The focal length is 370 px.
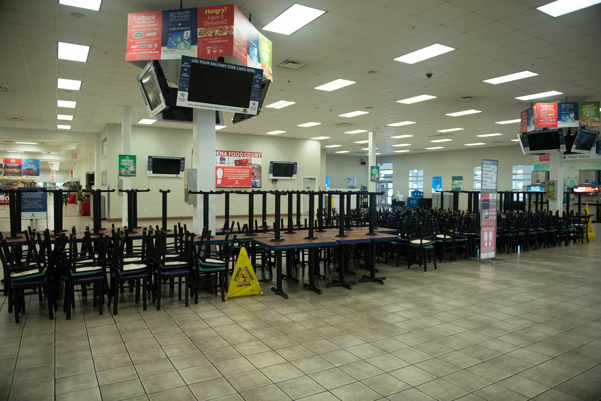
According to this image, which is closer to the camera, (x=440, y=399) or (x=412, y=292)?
(x=440, y=399)

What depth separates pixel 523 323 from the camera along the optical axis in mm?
4406

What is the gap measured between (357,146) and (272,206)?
7.11 m

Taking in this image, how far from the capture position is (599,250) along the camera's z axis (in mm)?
10055

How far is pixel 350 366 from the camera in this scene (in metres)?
3.27

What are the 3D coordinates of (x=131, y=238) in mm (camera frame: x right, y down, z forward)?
(-2730, 605, 5930)

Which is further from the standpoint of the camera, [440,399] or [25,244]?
[25,244]

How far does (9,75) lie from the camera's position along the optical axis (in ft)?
26.6

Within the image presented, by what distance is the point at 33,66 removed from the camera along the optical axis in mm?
7551

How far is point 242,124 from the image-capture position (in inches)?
565

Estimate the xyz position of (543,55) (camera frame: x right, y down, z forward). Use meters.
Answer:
(4.51, -2.69, 6.83)

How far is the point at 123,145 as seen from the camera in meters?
11.6

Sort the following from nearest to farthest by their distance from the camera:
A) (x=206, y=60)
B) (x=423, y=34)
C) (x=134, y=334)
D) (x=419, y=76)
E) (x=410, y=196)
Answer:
1. (x=134, y=334)
2. (x=206, y=60)
3. (x=423, y=34)
4. (x=419, y=76)
5. (x=410, y=196)

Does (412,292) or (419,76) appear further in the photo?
(419,76)

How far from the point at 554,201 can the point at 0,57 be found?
16.1 meters

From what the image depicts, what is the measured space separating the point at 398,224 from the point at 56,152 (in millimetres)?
26189

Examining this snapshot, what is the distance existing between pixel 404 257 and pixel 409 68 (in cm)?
426

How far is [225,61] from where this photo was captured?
6.16 m

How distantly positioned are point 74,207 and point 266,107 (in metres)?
20.2

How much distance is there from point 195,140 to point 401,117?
28.1ft

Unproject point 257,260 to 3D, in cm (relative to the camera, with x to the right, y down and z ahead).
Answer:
(-104, 147, 898)

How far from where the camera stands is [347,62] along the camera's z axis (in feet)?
24.2

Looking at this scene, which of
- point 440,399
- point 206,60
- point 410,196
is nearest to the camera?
point 440,399
